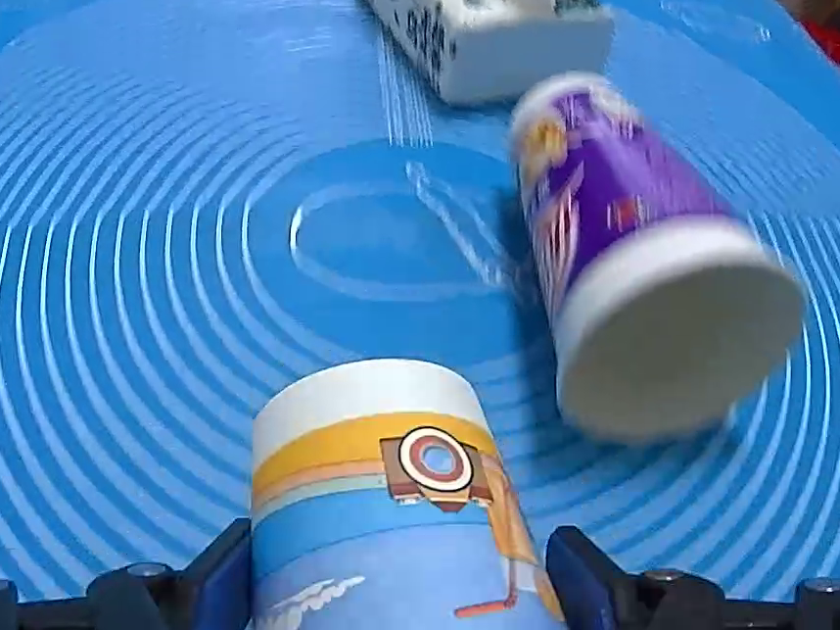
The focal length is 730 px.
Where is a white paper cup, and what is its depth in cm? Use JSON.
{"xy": [406, 610], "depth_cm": 10.2}
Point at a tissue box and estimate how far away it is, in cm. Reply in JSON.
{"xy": [444, 4], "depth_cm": 29.7}
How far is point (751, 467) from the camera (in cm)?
22.8
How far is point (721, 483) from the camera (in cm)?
22.4
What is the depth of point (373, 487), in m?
0.12
